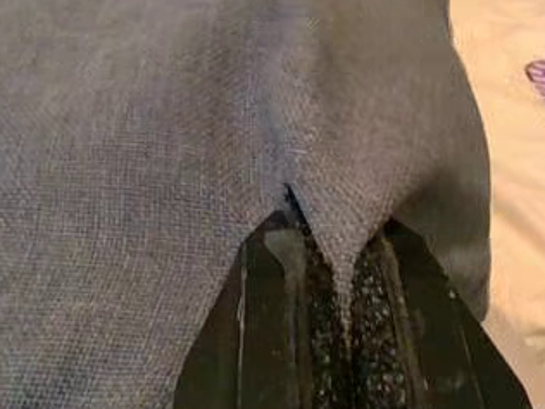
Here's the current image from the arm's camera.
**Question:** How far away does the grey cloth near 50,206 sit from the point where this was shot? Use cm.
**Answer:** 11.4 centimetres.

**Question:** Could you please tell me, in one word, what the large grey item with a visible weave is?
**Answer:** Fabric

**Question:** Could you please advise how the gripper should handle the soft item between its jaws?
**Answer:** Hold it gently, avoiding snags or tugging.

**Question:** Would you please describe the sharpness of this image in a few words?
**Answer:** Somewhat soft and grainy.

